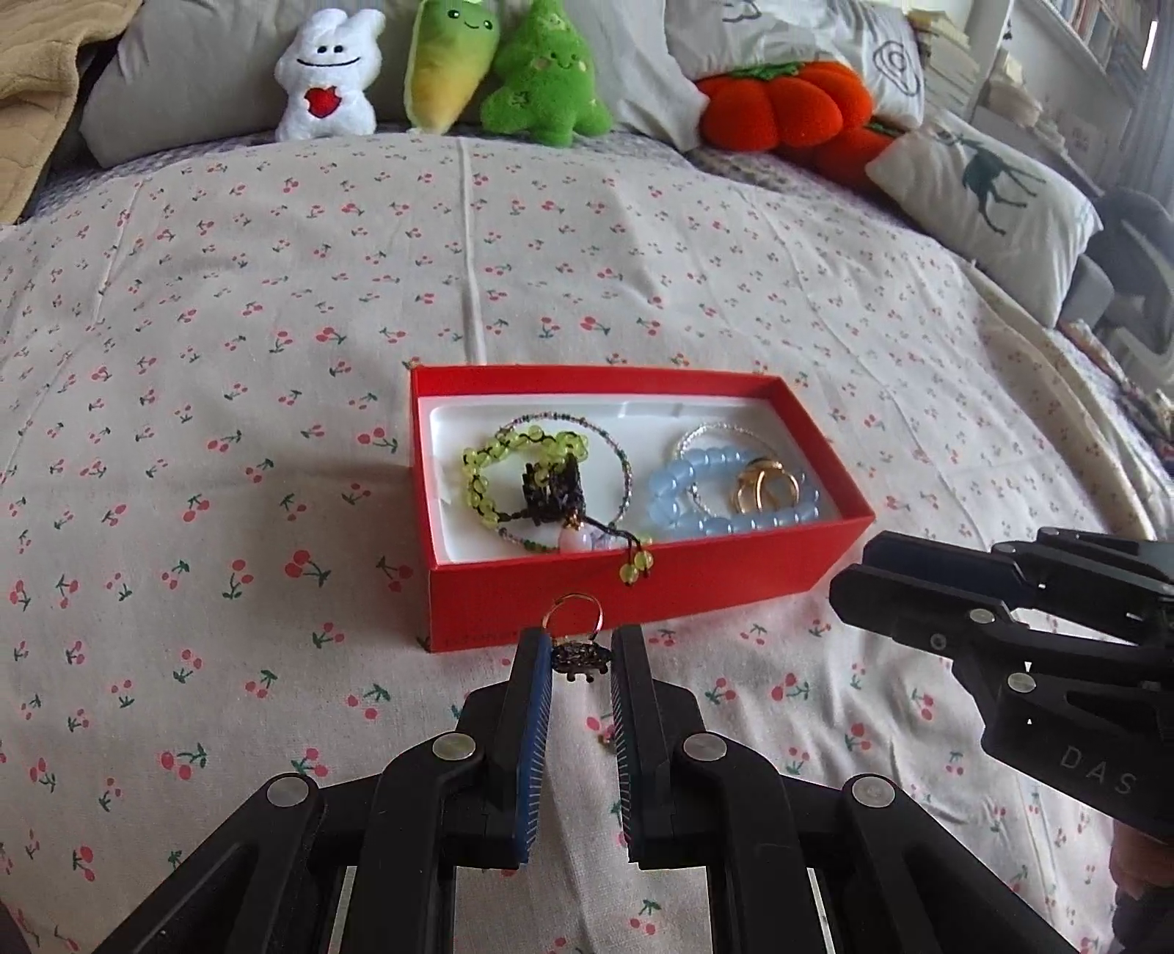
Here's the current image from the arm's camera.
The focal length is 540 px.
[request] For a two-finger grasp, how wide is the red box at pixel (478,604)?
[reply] Close to 10.9 cm.
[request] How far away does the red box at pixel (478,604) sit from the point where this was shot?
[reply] 16.7 cm.
